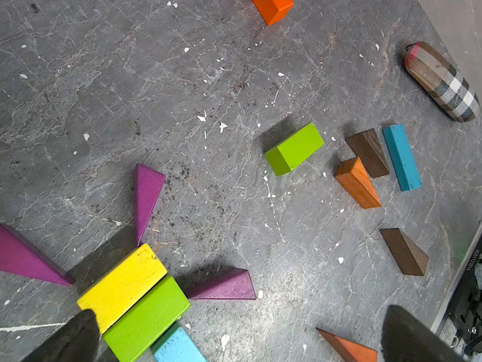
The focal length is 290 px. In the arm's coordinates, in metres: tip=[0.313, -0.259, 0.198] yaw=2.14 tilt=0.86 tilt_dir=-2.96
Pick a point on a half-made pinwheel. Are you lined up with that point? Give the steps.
Half-made pinwheel: pixel (137, 303)
Spot straight below the gripper: (165, 291)
Gap right in the picture ≈ -0.020 m
Gap up in the picture ≈ -0.007 m
Picture right, in the arm's axes = (cos(yaw), sin(yaw)) = (cos(2.14), sin(2.14)) = (-0.539, 0.842)
Picture up, in the arm's axes = (-sin(yaw), cos(yaw)) = (-0.842, -0.539)
Move = gap right × picture right + gap up × picture up = -0.020 × (-0.539, 0.842) + (-0.007) × (-0.842, -0.539) = (0.017, -0.013) m
Goal = tip + move = (0.313, -0.259) + (0.017, -0.013) = (0.330, -0.272) m
Distance to move = √(0.017² + (-0.013)²) = 0.021 m
Lined up (within 0.02 m)? 0.021 ≥ 0.02, so no
